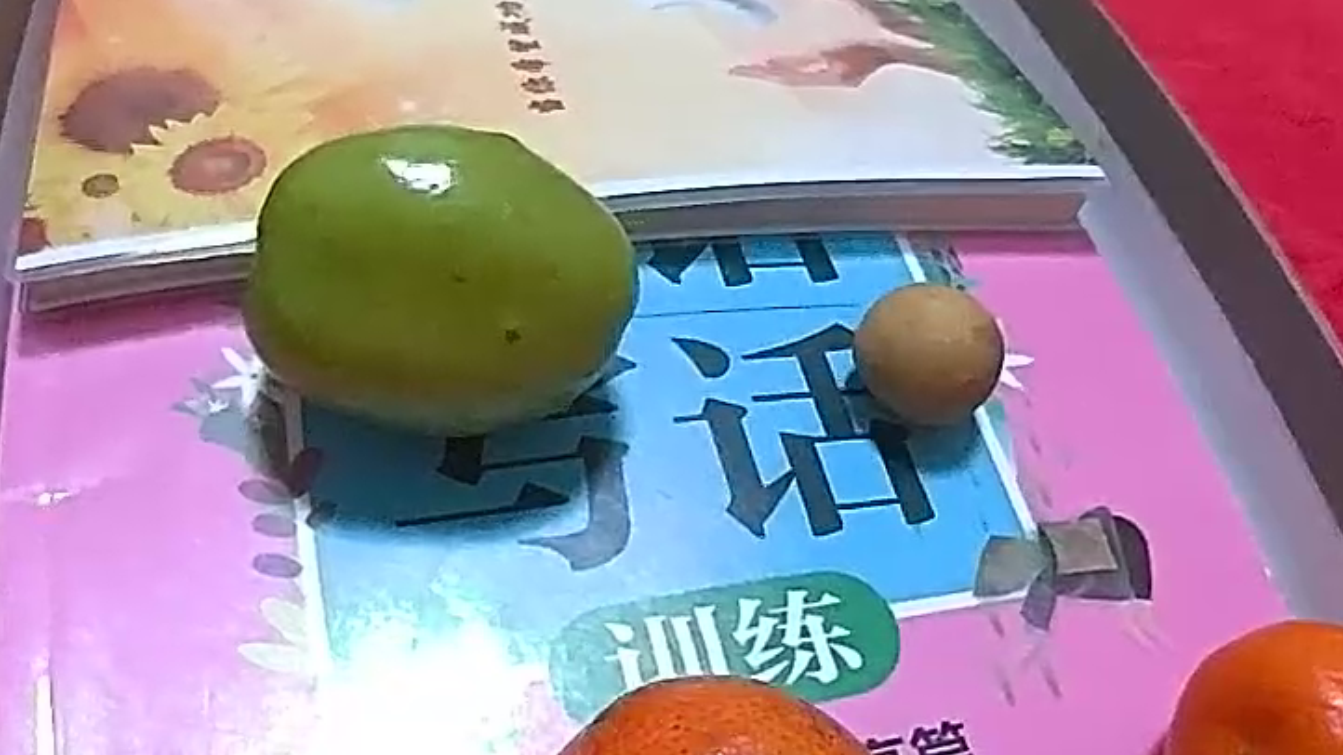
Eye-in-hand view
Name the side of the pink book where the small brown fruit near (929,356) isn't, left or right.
Left

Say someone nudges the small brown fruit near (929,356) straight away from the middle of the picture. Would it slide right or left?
Right

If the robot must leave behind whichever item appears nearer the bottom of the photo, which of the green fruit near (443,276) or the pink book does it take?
The green fruit

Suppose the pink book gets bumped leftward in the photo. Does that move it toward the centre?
No

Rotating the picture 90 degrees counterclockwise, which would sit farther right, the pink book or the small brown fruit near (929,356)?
The pink book

